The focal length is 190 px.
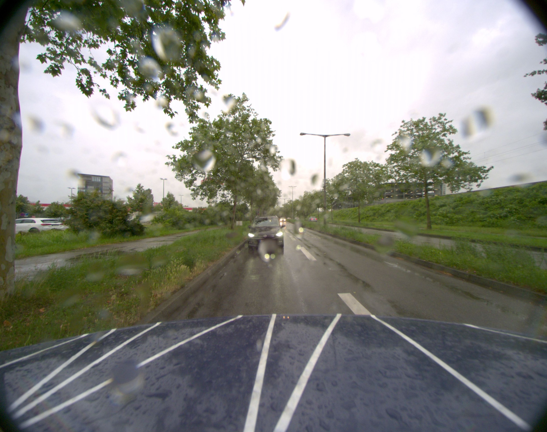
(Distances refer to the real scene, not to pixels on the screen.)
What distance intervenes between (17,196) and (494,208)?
72.5 metres

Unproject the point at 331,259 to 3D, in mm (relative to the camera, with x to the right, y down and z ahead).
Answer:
(2212, 1575, 7407)

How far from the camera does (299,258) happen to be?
7.54 metres

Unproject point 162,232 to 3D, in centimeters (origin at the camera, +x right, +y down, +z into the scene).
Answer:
(-1037, 130, 1773)

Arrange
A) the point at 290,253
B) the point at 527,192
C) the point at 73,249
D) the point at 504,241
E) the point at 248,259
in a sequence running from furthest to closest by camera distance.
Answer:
1. the point at 527,192
2. the point at 504,241
3. the point at 73,249
4. the point at 290,253
5. the point at 248,259

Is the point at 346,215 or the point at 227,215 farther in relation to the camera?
the point at 346,215

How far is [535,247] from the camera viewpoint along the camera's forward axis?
927 centimetres

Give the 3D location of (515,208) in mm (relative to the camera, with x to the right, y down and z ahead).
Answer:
(27656, -1165, 22039)

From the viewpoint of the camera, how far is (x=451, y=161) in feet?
58.8

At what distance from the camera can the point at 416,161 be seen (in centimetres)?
1682

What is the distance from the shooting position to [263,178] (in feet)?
105

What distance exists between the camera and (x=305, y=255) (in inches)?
319

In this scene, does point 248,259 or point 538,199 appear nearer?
point 248,259

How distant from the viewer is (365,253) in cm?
839

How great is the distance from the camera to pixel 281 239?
30.6 feet

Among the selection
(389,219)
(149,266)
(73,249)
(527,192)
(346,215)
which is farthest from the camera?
(346,215)

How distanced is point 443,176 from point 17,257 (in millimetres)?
25397

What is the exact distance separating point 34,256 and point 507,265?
50.1 feet

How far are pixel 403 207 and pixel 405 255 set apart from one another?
45.6 meters

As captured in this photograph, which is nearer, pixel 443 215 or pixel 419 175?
pixel 419 175

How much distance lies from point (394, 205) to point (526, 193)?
27232mm

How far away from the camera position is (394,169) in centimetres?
1987

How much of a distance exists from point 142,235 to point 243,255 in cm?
1171
